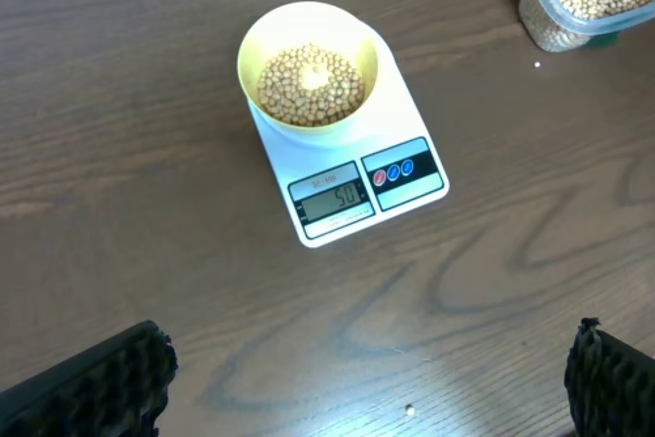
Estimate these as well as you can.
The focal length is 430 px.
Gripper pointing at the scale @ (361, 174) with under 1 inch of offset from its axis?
No
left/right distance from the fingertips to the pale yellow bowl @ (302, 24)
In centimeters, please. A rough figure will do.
The side offset from the fingertips to the pale yellow bowl @ (302, 24) works out to 6 centimeters to the left.
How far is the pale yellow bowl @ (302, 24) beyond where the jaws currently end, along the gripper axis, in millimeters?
Looking down the gripper's axis, the fingertips are behind the pale yellow bowl @ (302, 24) by 340 millimeters.
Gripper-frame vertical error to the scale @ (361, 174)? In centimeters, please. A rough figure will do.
The TCP, moving up or down in the end effector's frame to center on the scale @ (361, 174), needs to go 8 centimeters down.
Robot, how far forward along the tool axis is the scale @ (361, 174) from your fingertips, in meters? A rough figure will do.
The fingertips would draw even with the scale @ (361, 174) after a forward move of 0.30 meters.
